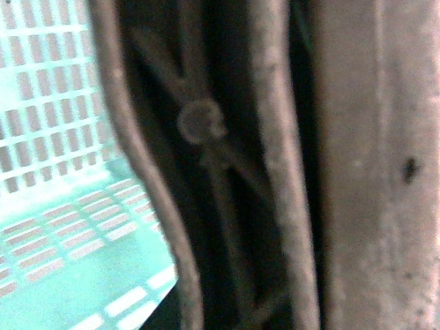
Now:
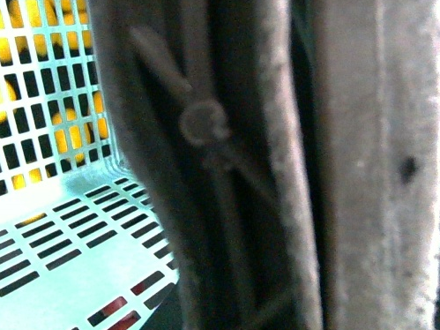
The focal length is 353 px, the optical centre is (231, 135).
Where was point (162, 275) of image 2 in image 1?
out of view
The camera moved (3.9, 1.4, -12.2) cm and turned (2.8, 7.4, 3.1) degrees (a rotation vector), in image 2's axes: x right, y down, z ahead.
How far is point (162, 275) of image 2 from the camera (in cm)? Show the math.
In image 1: out of view, so can't triangulate
Estimated depth ≈ 22.8 cm
